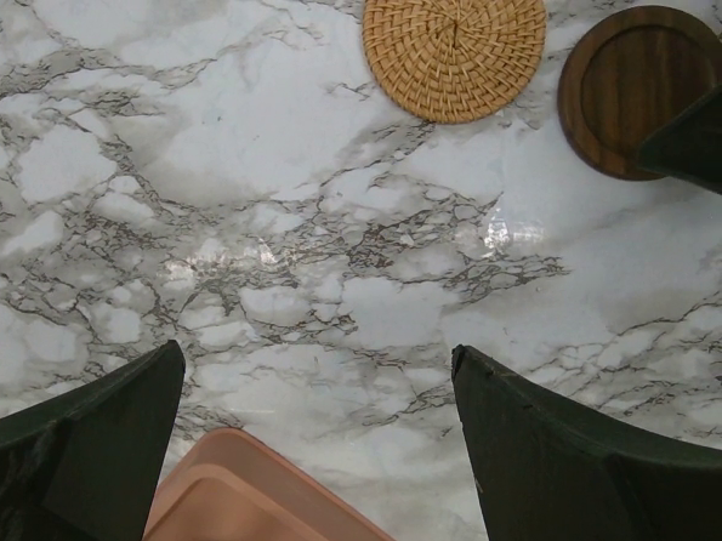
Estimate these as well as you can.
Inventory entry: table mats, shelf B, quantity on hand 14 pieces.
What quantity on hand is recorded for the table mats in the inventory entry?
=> 14 pieces
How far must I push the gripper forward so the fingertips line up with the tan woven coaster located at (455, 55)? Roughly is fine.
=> ~18 cm.
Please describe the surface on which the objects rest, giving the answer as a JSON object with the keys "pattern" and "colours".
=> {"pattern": "marble-like veining", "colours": ["white", "grey"]}
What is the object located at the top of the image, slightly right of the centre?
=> A round woven coaster
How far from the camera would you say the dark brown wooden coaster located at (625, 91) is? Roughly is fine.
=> ~25 cm.
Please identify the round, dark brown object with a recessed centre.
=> A wooden coaster
